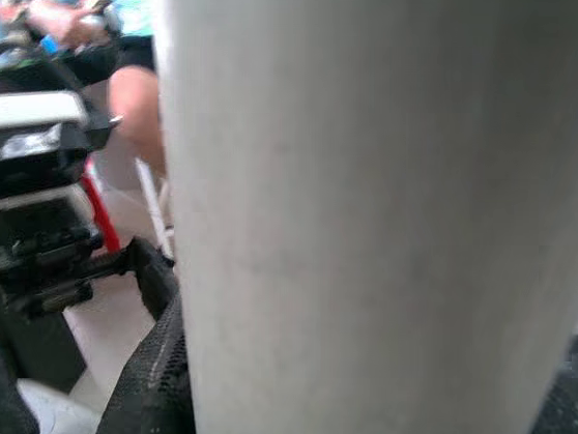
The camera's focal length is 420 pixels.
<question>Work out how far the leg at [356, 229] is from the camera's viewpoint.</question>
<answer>0.05 m from the camera.</answer>
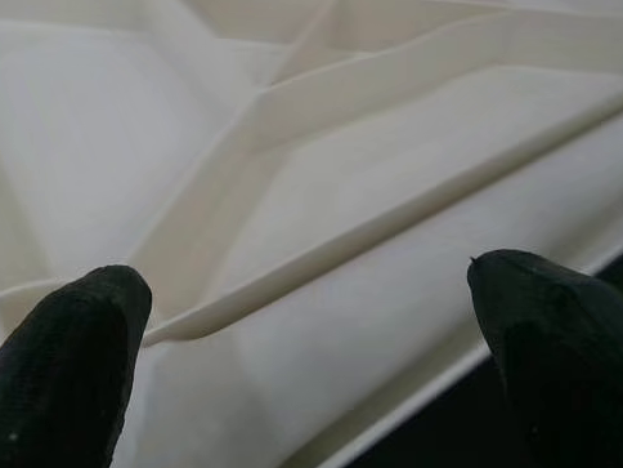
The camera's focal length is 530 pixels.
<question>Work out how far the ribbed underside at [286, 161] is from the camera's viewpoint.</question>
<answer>0.19 m from the camera.</answer>
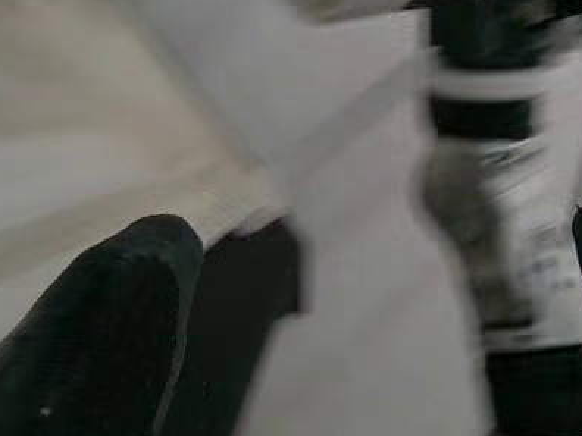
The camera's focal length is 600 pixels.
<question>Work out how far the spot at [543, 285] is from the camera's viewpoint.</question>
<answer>0.27 m from the camera.</answer>
